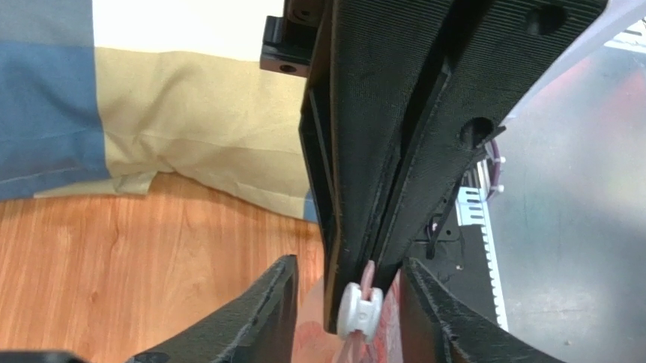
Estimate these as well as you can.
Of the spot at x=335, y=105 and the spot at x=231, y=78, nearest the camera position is the spot at x=335, y=105.
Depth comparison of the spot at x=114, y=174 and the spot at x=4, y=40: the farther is the spot at x=114, y=174.
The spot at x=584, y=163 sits 66.5 cm from the camera.
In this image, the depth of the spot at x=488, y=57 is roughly 10.4 cm.
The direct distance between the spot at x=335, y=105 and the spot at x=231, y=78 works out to 33.9 cm.
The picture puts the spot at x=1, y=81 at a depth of 37.5 cm.
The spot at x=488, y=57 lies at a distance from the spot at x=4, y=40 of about 38.6 cm.
